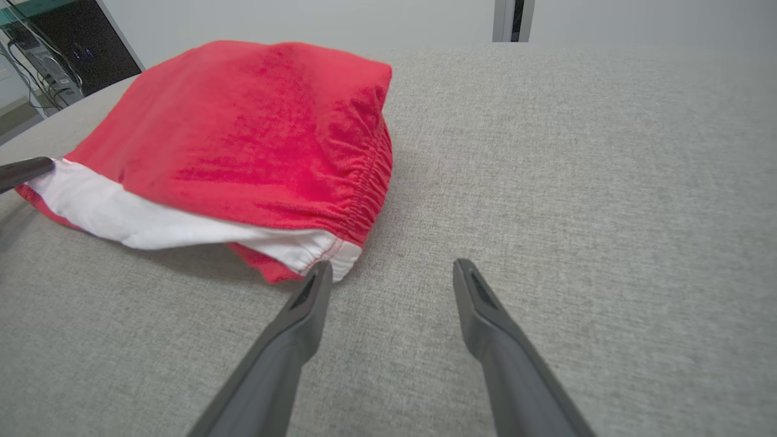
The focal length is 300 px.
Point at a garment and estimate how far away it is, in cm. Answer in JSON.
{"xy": [243, 140], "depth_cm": 11.5}
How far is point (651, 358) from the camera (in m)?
0.089
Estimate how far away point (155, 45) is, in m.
0.735
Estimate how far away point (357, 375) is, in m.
0.101
